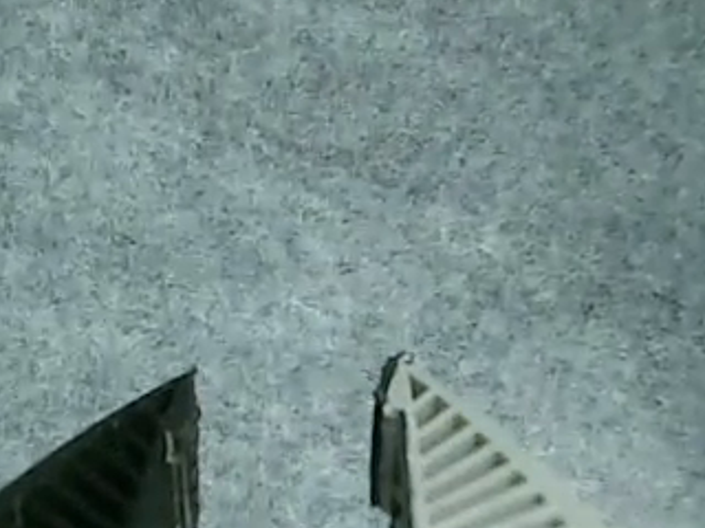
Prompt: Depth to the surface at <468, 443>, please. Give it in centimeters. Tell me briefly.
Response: 11.7 cm, roughly.

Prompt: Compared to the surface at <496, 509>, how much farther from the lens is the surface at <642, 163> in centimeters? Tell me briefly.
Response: Close to 8.8 cm.

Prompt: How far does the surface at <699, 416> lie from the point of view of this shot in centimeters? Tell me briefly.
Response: Roughly 20.6 cm.

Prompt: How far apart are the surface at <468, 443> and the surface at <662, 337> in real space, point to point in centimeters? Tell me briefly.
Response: My estimate is 9.7 cm.

